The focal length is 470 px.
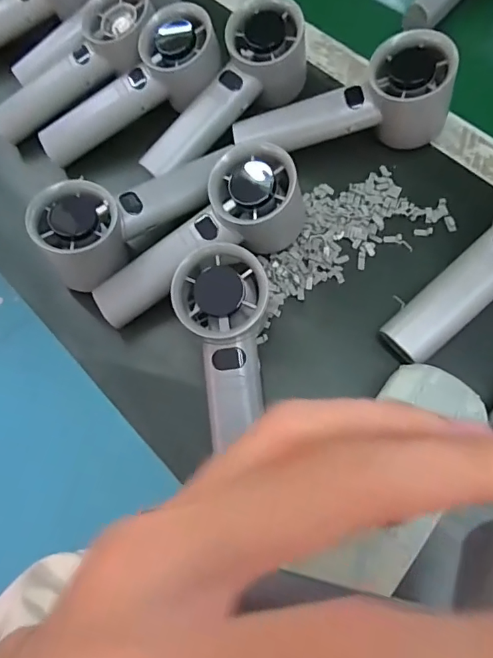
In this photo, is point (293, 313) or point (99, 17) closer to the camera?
point (293, 313)

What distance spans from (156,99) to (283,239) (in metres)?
0.154

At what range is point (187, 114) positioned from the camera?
14.01 inches

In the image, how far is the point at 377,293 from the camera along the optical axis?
0.327 m

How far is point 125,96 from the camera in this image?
360 mm

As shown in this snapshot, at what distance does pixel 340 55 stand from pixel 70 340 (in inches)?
12.86

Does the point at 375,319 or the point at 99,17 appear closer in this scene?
the point at 375,319

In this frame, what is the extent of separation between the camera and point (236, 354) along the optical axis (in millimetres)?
284

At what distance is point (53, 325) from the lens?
34.0 centimetres

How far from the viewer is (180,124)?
35.7 centimetres

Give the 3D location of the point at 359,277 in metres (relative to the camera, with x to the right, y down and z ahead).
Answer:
(0.080, -0.036, 0.332)

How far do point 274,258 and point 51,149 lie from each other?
0.651ft

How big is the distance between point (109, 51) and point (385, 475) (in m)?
0.395

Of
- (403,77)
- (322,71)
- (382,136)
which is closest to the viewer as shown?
(403,77)

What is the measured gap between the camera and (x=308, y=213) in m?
0.342

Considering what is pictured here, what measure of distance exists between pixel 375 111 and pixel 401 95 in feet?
0.067

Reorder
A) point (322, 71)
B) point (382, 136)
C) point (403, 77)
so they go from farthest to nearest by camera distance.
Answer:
point (322, 71)
point (382, 136)
point (403, 77)

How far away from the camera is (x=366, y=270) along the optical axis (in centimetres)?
33.3

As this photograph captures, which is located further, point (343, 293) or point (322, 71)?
point (322, 71)

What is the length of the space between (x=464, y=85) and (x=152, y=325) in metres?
0.974

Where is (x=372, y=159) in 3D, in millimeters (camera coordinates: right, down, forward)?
(97, -130, 360)

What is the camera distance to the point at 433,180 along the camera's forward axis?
0.351 m

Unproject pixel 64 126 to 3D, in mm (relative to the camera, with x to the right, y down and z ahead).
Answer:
(-143, -159, 367)
